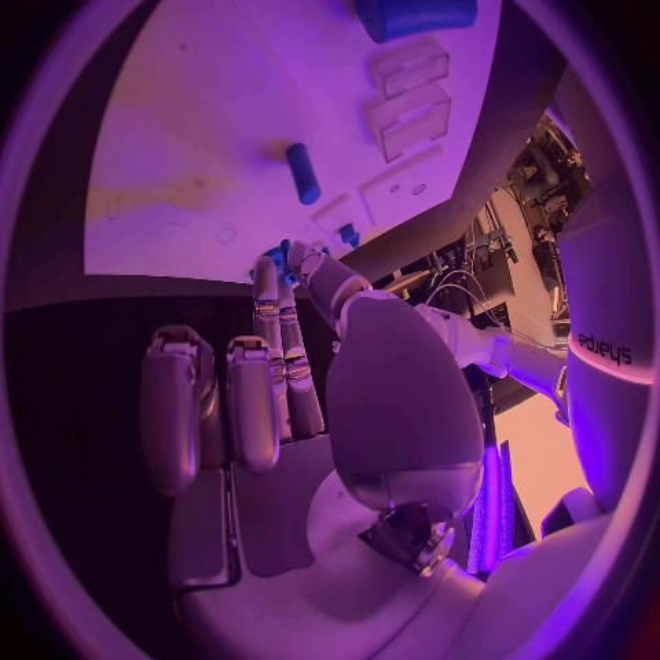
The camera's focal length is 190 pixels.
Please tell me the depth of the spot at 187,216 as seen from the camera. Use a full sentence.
In camera coordinates, the spot at 187,216 has a depth of 12.8 cm.
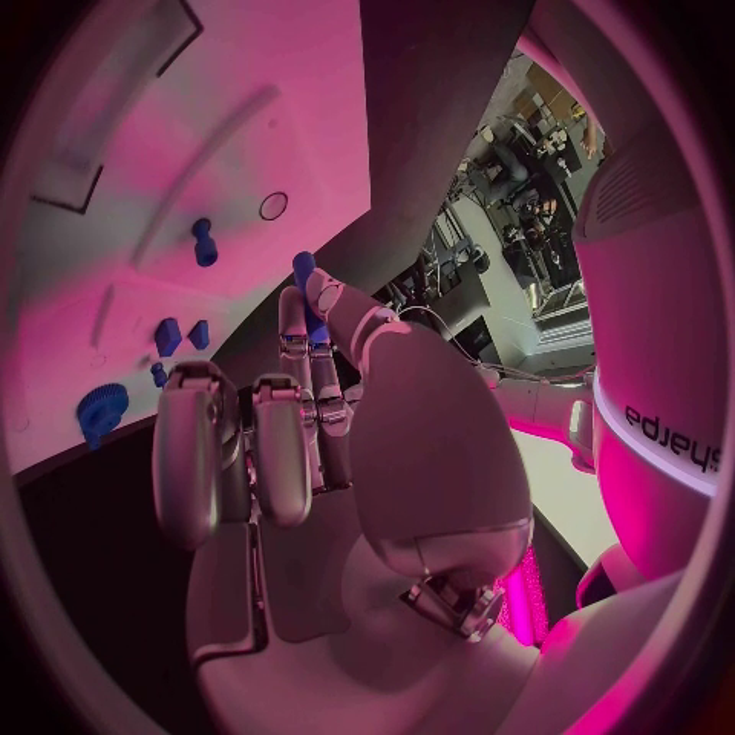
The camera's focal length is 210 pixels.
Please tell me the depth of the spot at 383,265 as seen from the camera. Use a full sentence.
In camera coordinates, the spot at 383,265 has a depth of 44.7 cm.
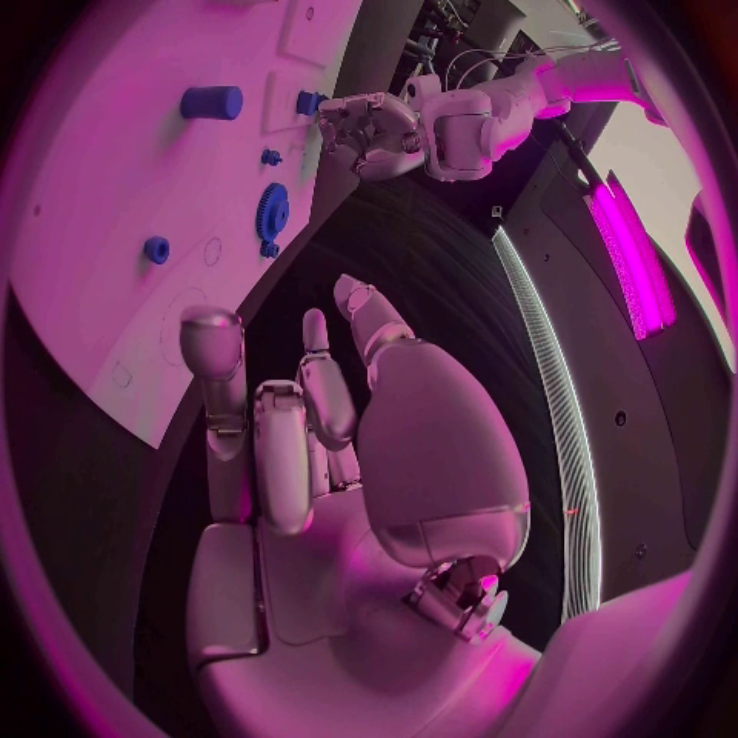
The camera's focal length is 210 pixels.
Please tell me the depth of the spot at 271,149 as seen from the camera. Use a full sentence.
In camera coordinates, the spot at 271,149 has a depth of 16.0 cm.
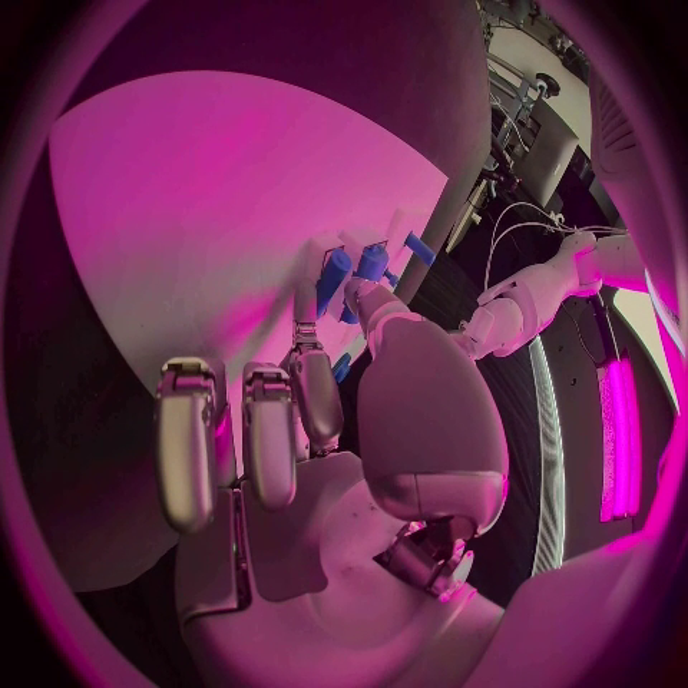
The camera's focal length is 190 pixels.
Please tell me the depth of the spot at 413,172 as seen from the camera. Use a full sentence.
In camera coordinates, the spot at 413,172 has a depth of 14.9 cm.
